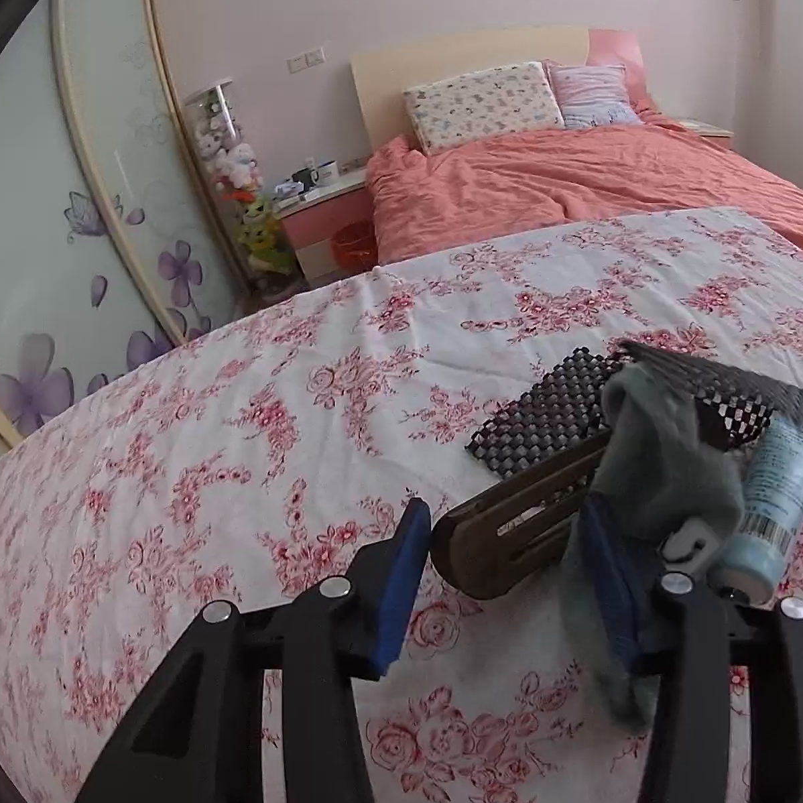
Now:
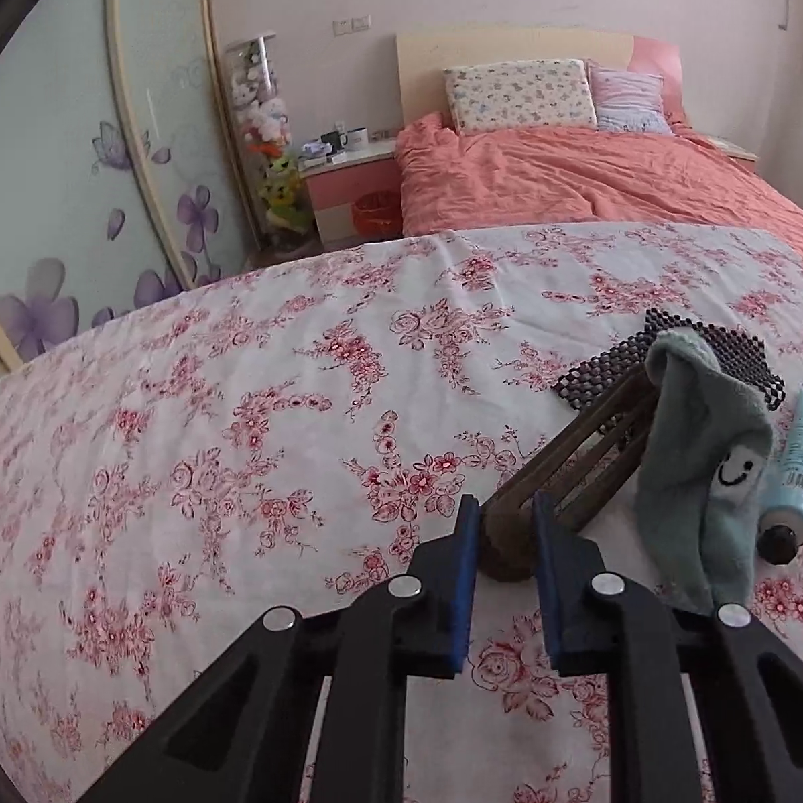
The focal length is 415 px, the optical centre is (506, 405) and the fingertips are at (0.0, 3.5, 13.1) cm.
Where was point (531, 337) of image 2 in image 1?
[444, 379]
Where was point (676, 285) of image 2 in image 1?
[617, 288]
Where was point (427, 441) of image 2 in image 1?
[332, 510]
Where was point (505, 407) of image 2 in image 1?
[407, 466]
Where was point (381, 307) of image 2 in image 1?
[301, 365]
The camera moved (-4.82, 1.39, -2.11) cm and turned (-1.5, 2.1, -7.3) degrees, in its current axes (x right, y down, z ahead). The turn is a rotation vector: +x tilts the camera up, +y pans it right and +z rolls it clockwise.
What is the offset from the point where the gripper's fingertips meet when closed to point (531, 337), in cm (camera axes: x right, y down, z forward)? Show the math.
Same point in image 1: (444, 379)
Lens distortion: small
Without the rotation = (444, 379) rotated by (1.5, -2.1, 7.3) degrees = (433, 359)
Shift in x = 433 − 531 = -98 px
Pixels from centre = 433 − 506 = -73 px
Depth = (focal length × move right − pixels from centre × move ahead) / shift = (415 × (-4.82) − (-73) × (-2.11)) / (-98) = (-2000.3 − 154.03) / (-98) = -2154.33 / (-98) = 22.0 cm
Right of the camera = (x − centre x) × depth / focal length = (531 − 506) × 22.0 / 415 = 1.3 cm
Down from the camera = (y − centre y) × depth / focal length = (337 − 405) × 22.0 / 415 = -3.6 cm
Offset = (right, down, depth) − fingertips = (1.3, -3.6, 22.0) − (0.0, 3.5, 13.1) = (1.3, -7.1, 8.9) cm
Is that point where the fingertips would close? no
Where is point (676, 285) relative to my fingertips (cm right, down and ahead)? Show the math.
Same point in image 1: (617, 288)
Lens distortion: too large to triangulate
Depth by eye ≈ 25.5 cm
Right of the camera ≈ 11.5 cm
Down from the camera ≈ -8.1 cm
Offset = (right, down, depth) − fingertips = (11.5, -8.1, 25.5) − (0.0, 3.5, 13.1) = (11.5, -11.6, 12.4) cm
Is that point where the fingertips would close? no
